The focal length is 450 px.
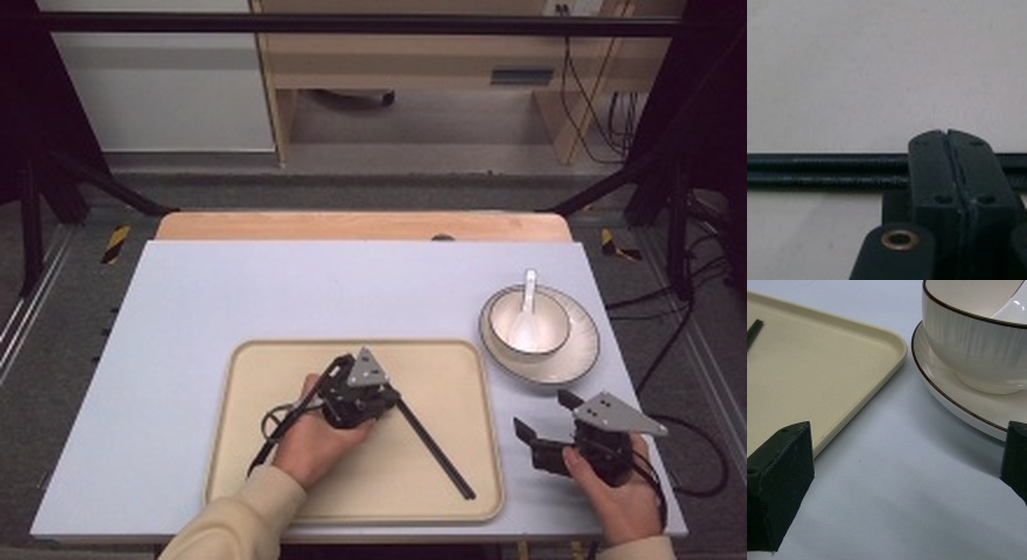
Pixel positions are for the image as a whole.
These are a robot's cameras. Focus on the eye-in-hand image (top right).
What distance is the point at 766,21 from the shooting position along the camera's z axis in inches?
5.70

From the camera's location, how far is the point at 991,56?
0.451 ft

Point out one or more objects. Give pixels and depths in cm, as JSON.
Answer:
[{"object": "chopsticks", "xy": [772, 168], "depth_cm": 11.6}]

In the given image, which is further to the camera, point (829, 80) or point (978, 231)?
point (829, 80)

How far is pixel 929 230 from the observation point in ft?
0.235

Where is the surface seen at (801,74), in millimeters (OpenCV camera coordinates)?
(-26, -20, 134)

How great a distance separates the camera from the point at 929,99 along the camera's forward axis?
129mm

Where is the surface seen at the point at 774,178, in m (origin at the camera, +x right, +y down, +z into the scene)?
(-0.029, 0.010, 0.115)

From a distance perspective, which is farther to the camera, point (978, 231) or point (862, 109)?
point (862, 109)

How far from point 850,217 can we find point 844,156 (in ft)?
0.052

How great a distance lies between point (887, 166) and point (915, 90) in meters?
0.034

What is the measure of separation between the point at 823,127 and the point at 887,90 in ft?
0.071

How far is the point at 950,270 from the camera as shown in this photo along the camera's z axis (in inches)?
2.87

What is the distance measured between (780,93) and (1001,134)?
0.212ft

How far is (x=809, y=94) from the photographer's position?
130 millimetres

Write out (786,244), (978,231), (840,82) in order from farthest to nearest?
(840,82)
(786,244)
(978,231)

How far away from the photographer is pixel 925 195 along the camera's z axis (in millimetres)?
74

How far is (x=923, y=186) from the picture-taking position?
77 millimetres
